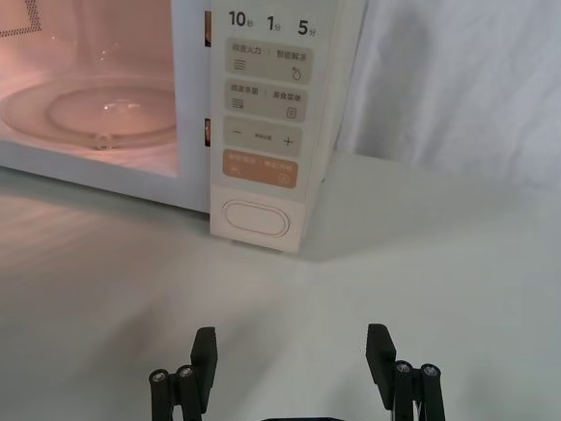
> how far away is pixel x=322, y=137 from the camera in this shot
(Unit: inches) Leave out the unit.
11.4
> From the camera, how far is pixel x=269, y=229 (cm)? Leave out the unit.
32.4
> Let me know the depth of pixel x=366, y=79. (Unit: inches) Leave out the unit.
22.7
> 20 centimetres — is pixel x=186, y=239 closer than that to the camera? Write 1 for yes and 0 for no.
0
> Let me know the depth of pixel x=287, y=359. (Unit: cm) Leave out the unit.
26.2
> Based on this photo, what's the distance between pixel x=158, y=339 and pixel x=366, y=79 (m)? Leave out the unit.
0.477
